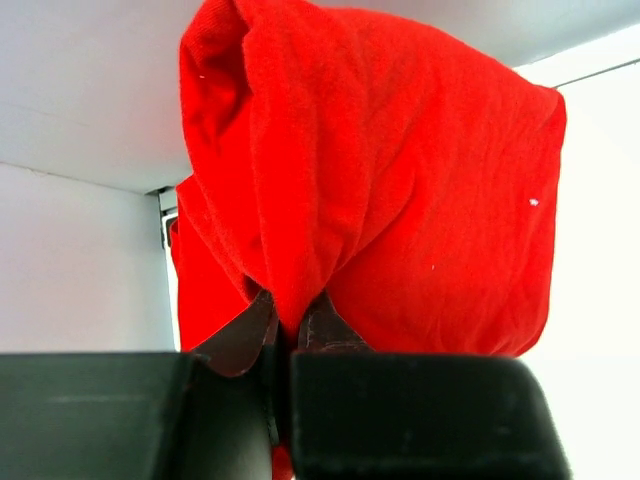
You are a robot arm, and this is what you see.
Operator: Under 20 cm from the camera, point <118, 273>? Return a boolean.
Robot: False
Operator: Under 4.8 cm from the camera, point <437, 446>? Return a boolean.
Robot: True
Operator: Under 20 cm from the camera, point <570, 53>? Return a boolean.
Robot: False
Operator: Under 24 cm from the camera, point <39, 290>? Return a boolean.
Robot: False
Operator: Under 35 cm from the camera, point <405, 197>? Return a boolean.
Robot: True
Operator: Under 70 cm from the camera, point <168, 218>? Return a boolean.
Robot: True
